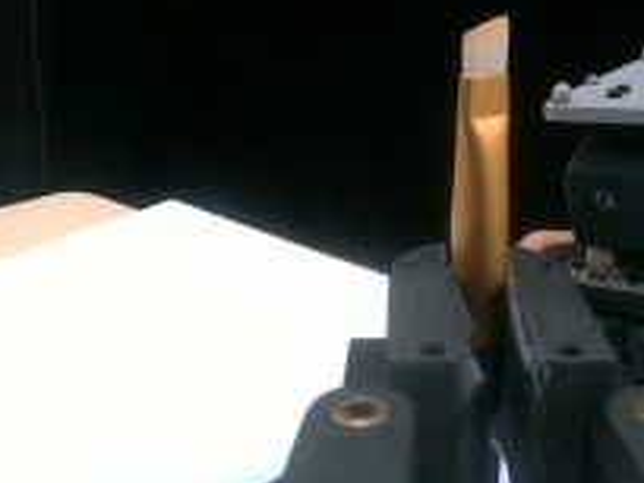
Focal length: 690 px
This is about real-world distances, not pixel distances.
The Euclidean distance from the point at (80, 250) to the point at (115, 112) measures 108.9 cm.
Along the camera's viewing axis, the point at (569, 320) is 8.3 cm out.
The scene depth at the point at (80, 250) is 50.2 cm.
